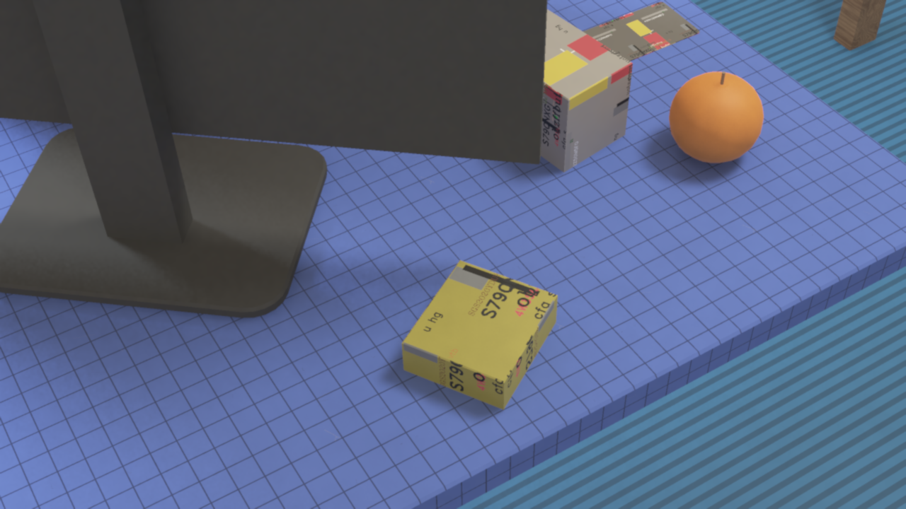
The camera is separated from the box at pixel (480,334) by 77.1cm.
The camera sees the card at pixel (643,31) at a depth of 103.5cm.
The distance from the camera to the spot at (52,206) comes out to 88.6cm.
